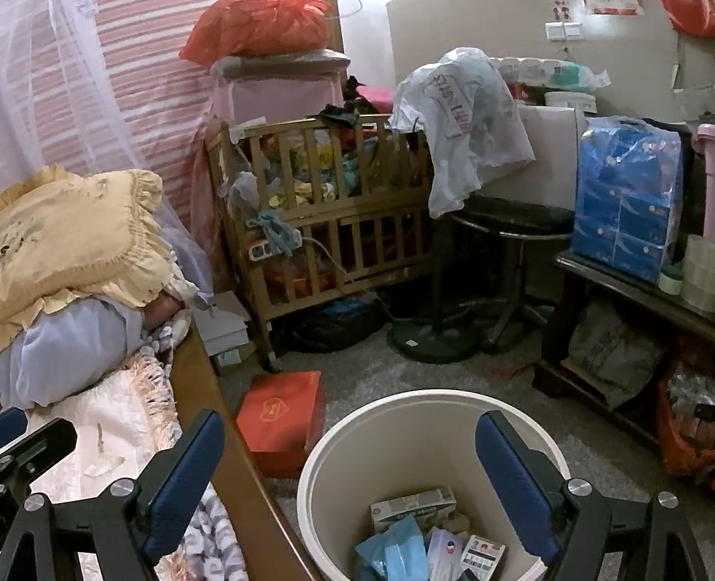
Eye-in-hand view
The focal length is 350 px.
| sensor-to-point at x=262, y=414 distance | 855 mm |
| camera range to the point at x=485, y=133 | 914 mm |
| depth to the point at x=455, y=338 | 1221 mm |
